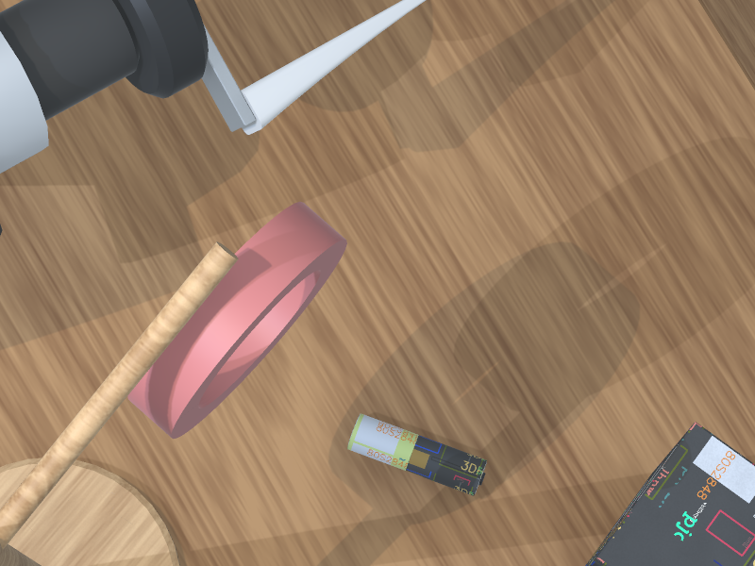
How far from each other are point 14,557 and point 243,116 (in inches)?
8.35

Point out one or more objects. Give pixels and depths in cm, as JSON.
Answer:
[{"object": "battery", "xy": [417, 455], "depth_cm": 151.7}]

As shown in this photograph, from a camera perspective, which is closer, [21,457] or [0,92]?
[0,92]

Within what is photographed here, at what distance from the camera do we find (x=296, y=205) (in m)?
1.307

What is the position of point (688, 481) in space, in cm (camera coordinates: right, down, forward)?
(12.8, 8.2, 131.1)

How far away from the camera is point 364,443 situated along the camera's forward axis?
1519 millimetres

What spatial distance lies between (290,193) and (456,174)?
82 mm

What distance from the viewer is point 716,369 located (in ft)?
5.056

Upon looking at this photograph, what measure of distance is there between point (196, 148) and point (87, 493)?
0.178 metres

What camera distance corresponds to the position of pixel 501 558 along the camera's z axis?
152.7 cm

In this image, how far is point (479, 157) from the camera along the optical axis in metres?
1.558

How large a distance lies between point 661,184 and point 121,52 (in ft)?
1.085

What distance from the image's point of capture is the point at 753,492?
131.1 centimetres

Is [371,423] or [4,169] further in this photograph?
[371,423]

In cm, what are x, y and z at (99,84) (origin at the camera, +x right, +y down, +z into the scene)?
(-11.7, -8.4, 134.5)

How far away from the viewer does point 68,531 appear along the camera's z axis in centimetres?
151.6

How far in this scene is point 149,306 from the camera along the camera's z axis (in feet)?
5.075
